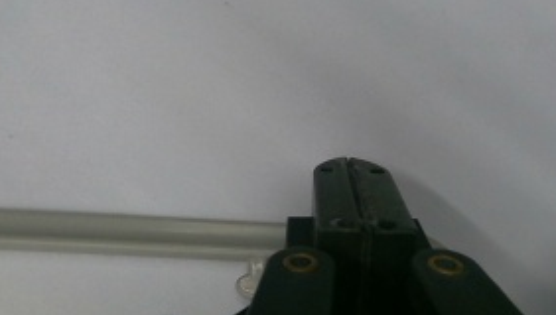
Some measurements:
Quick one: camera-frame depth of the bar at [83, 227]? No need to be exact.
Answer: Roughly 12 centimetres.
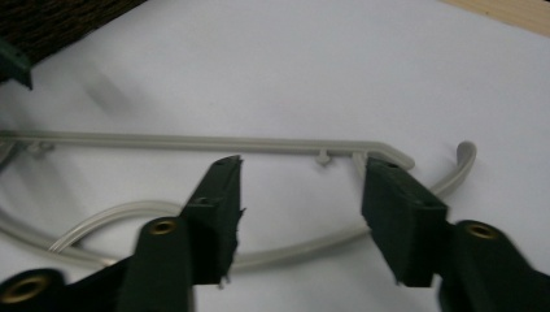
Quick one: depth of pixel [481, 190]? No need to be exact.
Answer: Roughly 19 centimetres.
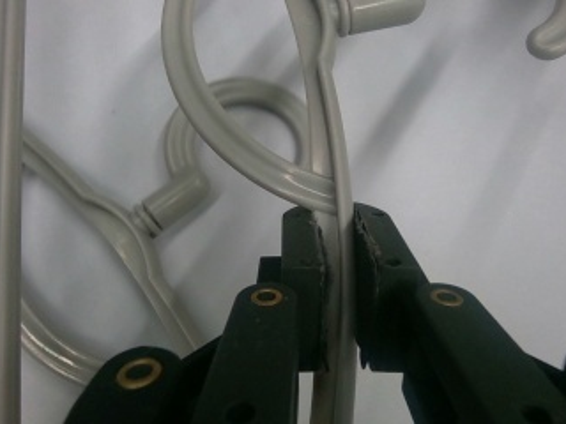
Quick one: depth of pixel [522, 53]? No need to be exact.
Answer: Roughly 19 centimetres.
